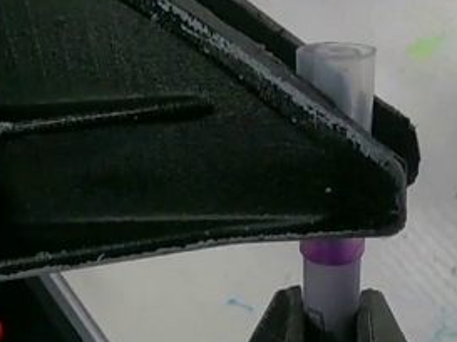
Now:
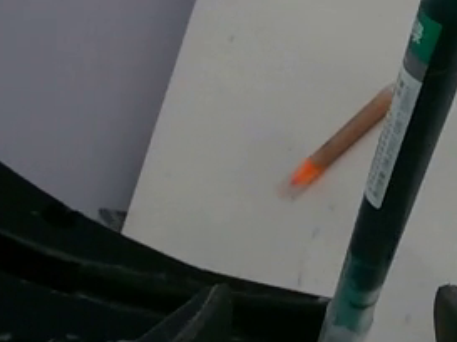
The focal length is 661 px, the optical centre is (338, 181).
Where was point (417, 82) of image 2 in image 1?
moved
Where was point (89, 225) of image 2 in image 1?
moved
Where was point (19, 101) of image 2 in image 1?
out of view
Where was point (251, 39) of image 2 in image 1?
out of view
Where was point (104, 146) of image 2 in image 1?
out of view
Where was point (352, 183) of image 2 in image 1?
out of view
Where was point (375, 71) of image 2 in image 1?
out of view
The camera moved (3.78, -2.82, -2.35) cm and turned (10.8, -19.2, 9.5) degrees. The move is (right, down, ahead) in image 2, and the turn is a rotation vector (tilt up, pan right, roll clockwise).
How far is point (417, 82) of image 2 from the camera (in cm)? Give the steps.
In image 1: it moved, so can't triangulate
Estimated depth ≈ 9.7 cm
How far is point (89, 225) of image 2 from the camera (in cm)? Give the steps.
In image 1: it moved, so can't triangulate
Estimated depth ≈ 16.6 cm
